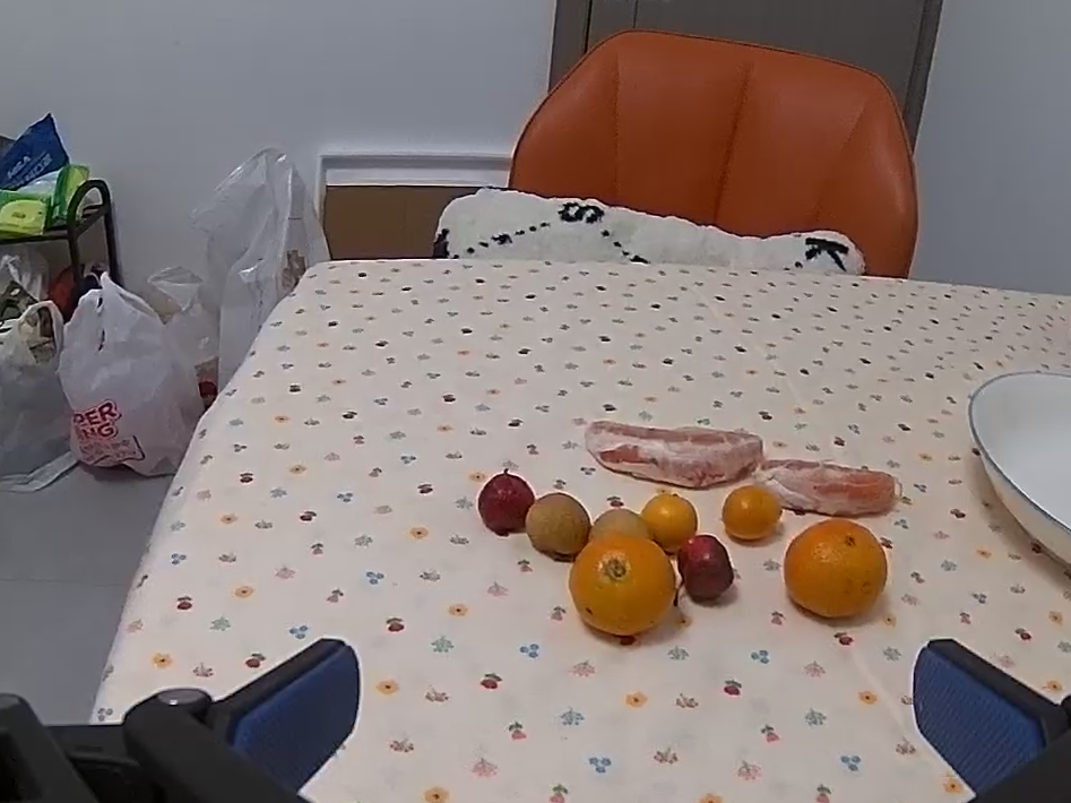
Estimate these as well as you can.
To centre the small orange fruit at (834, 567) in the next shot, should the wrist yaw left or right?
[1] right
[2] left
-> [1]
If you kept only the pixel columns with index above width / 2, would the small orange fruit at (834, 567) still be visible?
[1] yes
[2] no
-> [1]
